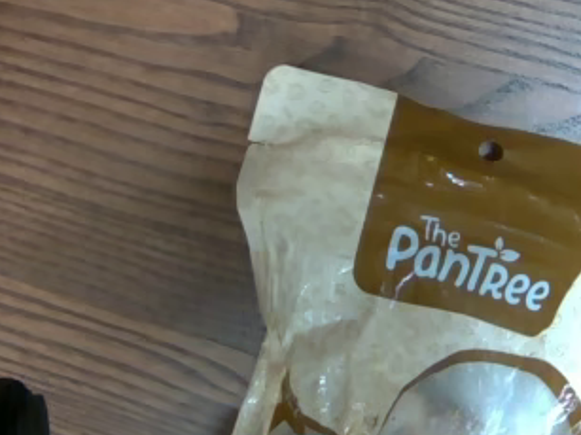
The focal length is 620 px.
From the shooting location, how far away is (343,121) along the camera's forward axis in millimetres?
197

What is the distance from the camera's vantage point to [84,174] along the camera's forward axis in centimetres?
24.0

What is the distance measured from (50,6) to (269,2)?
84 mm

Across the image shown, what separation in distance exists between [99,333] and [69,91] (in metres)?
0.094

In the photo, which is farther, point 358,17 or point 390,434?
point 358,17

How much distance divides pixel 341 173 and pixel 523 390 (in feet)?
0.305

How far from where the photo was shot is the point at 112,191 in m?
0.238

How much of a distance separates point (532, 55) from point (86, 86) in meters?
0.162

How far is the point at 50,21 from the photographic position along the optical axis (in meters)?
0.233

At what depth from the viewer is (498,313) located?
18.5cm

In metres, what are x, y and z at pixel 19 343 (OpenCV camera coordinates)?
(-0.108, 0.051, 0.256)

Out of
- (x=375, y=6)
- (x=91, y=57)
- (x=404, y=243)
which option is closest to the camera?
(x=404, y=243)

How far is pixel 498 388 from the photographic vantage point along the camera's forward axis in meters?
0.196

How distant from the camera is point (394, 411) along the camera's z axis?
18.7cm

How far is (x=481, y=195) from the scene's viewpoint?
186mm

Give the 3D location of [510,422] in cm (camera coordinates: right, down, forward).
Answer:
(7.2, 6.8, 19.9)

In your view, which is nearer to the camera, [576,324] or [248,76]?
[576,324]

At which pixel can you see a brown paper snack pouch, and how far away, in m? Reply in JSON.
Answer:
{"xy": [481, 294], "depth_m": 0.183}
